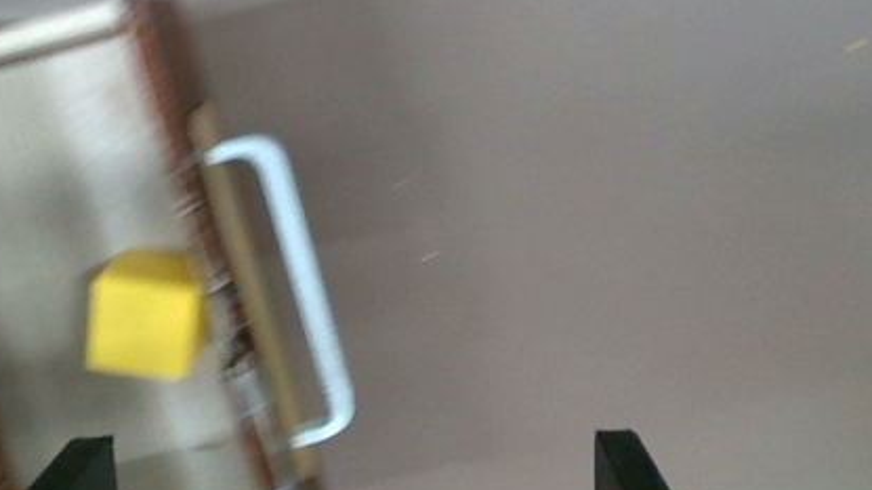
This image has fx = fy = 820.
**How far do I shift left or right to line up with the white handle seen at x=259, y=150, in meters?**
That's 0.065 m to the left.

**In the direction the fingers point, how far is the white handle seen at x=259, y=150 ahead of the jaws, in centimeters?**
Approx. 26.1 cm.

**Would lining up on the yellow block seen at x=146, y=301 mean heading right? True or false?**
false

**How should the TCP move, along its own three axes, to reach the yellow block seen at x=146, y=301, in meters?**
Move the gripper 0.119 m to the left, 0.042 m down and 0.239 m forward.

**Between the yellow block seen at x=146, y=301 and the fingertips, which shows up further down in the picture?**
The fingertips are further down in the picture.

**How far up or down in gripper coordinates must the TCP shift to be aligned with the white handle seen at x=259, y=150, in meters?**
It's 0.031 m up in the gripper's frame.

